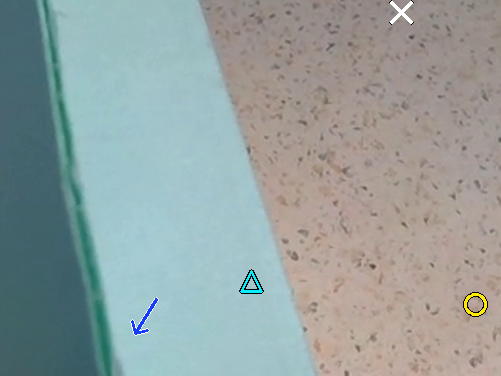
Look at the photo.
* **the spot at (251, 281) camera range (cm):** 8.0
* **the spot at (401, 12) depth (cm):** 29.4
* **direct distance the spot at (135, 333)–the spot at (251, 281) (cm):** 1.7
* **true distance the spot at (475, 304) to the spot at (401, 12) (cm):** 13.2
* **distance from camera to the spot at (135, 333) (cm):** 6.8
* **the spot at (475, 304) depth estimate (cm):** 22.9
